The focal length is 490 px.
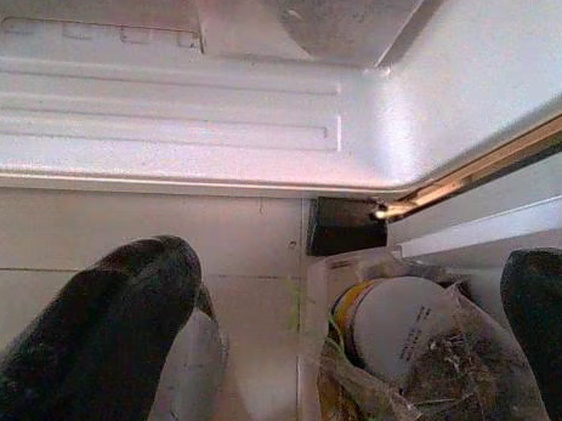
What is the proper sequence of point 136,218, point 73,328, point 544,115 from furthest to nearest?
1. point 136,218
2. point 544,115
3. point 73,328

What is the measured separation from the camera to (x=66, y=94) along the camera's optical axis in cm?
43.1

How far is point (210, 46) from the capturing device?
442 millimetres

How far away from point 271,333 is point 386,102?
0.939 feet

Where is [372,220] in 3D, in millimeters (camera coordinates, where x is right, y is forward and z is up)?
(96, 518, -10)

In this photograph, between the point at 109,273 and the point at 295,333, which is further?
the point at 295,333

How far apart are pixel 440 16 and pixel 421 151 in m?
0.111

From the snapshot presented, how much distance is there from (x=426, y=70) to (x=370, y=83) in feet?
0.189

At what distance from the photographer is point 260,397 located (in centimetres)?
55.9

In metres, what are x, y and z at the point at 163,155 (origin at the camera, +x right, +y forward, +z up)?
(-0.105, 0.448, 0.049)

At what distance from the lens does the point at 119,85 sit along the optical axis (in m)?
0.437

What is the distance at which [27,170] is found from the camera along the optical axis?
43.5 cm

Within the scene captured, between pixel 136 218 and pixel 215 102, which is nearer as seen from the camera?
pixel 215 102

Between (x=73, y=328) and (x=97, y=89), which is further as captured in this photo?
(x=97, y=89)

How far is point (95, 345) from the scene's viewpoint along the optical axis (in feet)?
0.209

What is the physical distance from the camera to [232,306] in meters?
0.561

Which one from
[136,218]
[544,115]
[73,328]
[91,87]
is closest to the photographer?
[73,328]

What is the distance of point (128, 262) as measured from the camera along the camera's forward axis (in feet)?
0.263

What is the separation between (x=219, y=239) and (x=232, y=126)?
150mm

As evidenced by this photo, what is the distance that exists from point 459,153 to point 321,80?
0.495ft

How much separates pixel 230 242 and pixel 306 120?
0.574 feet

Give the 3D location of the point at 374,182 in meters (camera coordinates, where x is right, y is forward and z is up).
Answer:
(0.089, 0.470, 0.027)

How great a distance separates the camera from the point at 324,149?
18.42 inches
